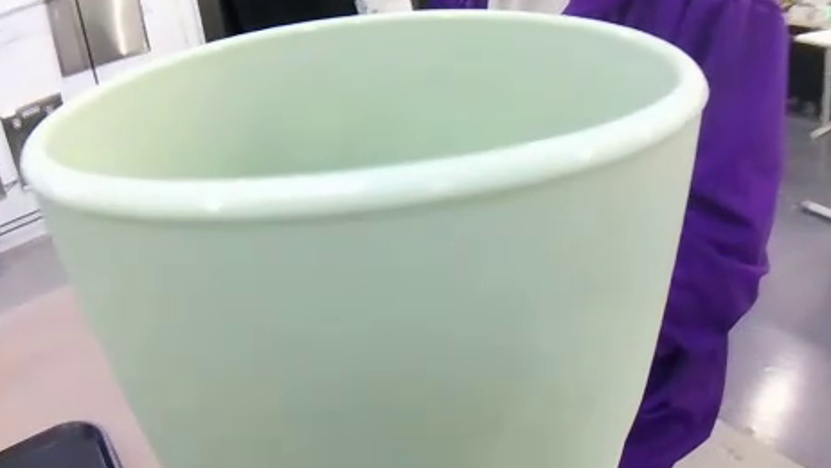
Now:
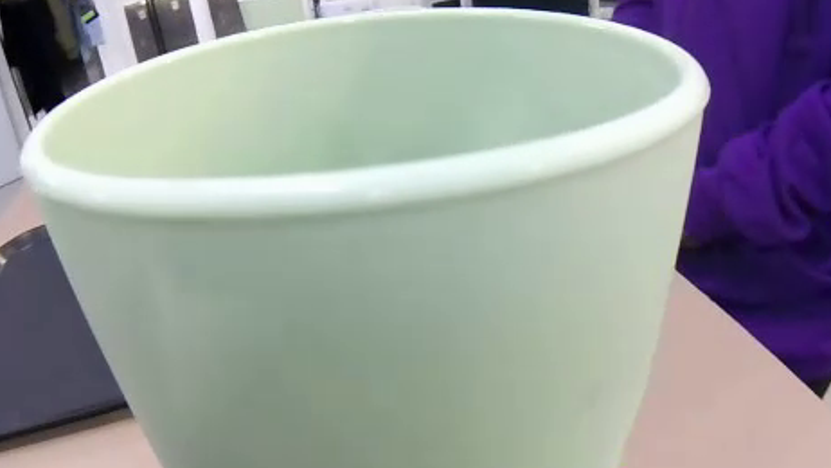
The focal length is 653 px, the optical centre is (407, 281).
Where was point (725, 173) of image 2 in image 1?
hidden
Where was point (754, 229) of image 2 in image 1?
hidden
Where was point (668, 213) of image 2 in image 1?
on the gripper
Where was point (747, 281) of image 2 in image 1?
hidden
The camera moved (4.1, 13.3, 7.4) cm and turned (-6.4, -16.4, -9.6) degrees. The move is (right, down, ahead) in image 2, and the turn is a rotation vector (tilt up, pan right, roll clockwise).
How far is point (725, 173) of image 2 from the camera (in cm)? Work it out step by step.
Same point in image 1: hidden, so can't triangulate
Depth ≈ 50.3 cm
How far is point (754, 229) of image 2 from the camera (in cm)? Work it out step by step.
Same point in image 1: hidden, so can't triangulate
Depth ≈ 49.9 cm
